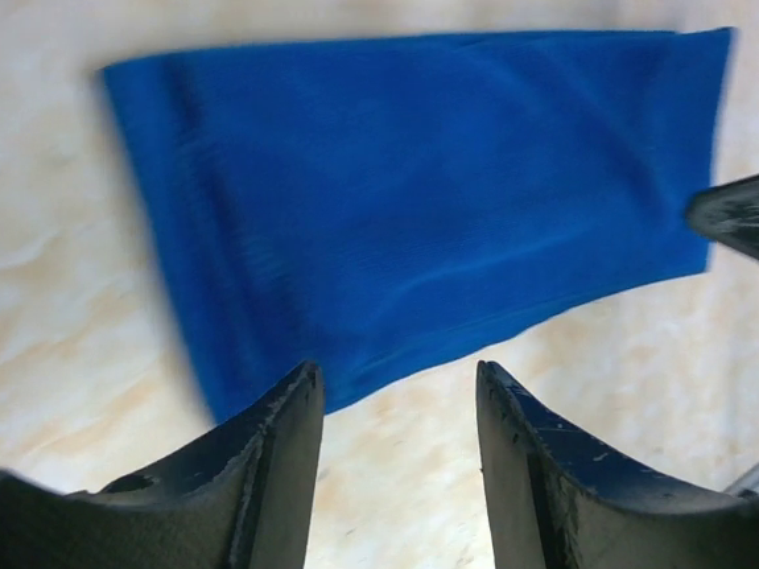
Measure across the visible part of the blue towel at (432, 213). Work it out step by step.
True size ≈ 15.0 cm
Edge pixels: (415, 38), (447, 361)
Size in pixels = √((447 - 415)² + (361 - 38)²) = 325 px
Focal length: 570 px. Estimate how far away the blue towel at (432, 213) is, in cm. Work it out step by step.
Depth = focal length · true size / size in pixels = 570 · 15.0 / 325 = 26.3 cm
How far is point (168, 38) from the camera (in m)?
0.19
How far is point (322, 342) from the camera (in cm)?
24.4
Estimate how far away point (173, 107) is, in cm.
19.6
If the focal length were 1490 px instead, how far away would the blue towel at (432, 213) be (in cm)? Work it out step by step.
Depth = focal length · true size / size in pixels = 1490 · 15.0 / 325 = 68.8 cm
